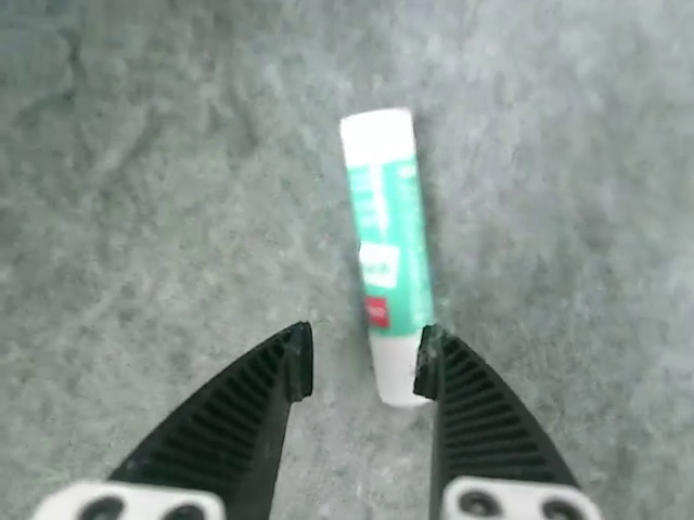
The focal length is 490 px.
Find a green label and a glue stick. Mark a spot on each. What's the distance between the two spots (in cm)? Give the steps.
Green label: at (393, 233), depth ≈ 13.6 cm
Glue stick: at (388, 260), depth ≈ 13.7 cm
Gap across the image ≈ 0.8 cm
Depth gap = 13.7 - 13.6 = 0.1 cm
Distance = √(gap across the image² + depth gap²) = √(0.8² + 0.1²) = 0.8 cm
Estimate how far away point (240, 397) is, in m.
0.101
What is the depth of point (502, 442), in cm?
9.1
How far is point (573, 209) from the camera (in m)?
0.154
